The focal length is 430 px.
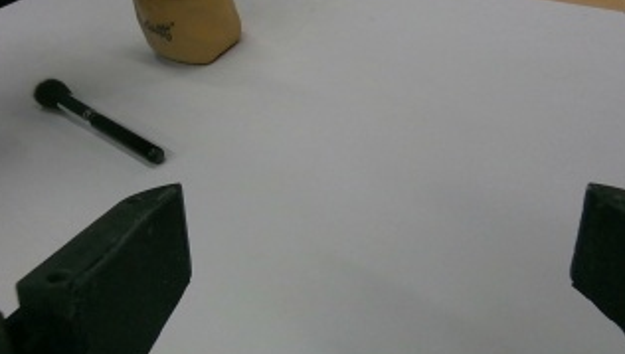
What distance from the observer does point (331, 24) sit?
384mm

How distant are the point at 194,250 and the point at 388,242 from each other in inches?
4.02

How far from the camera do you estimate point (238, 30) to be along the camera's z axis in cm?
37.3

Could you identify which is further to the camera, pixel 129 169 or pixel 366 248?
pixel 129 169

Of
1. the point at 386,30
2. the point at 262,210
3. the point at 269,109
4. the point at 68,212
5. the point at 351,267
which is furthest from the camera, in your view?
the point at 386,30

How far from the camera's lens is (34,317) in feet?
0.20

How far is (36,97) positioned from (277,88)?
0.620 feet

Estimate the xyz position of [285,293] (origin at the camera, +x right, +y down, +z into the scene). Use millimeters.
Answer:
(-12, 56, 206)

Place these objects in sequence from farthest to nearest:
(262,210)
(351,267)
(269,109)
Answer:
(269,109) → (262,210) → (351,267)

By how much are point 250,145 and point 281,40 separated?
134 mm

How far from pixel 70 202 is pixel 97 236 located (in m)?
0.23

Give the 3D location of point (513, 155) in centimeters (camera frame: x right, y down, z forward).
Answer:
(11.8, -1.3, 24.4)

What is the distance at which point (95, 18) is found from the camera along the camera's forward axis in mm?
464

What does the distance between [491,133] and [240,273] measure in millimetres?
170

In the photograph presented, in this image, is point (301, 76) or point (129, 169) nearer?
point (129, 169)

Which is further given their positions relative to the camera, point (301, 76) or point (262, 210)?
point (301, 76)

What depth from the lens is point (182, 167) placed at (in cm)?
28.0

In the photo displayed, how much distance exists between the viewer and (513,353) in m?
0.17

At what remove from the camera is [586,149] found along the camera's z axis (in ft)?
0.78

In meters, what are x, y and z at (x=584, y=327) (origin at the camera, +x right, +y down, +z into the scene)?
(0.114, 0.063, 0.172)

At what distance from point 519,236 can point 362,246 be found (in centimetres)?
7.8

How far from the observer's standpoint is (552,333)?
6.79 inches

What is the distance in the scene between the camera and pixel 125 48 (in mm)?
406
